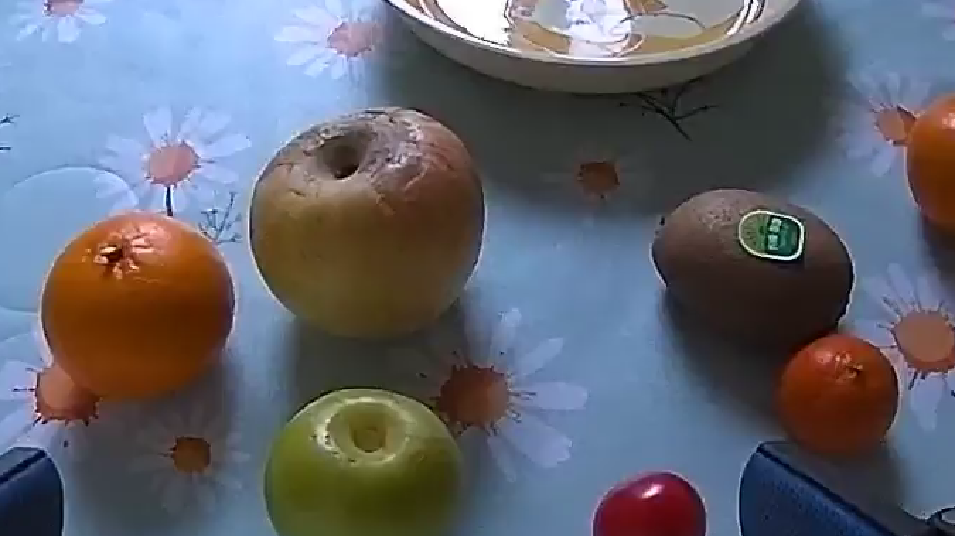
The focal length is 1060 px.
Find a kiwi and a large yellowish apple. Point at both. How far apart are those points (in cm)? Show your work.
Kiwi: at (757, 299), depth ≈ 30.7 cm
Large yellowish apple: at (364, 210), depth ≈ 29.9 cm
Offset in the image plane ≈ 12.1 cm
Depth offset = 30.7 - 29.9 = 0.8 cm
Straight-line distance = sqrt(offset in the image plane^2 + depth offset^2) = sqrt(12.1^2 + 0.8^2) = 12.1 cm
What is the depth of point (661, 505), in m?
0.266
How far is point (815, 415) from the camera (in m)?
0.286
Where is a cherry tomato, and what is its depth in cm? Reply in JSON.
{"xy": [647, 529], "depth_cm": 26.4}
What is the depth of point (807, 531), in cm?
12.1
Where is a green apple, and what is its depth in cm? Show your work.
Position in the image: (364, 477)
Edges: (263, 484), (461, 484)
Apparent size = 461 - 263 = 198 px
True size ≈ 5.1 cm
Depth = focal length * true size / apparent size = 1060 * 5.1 / 198 = 27.3 cm
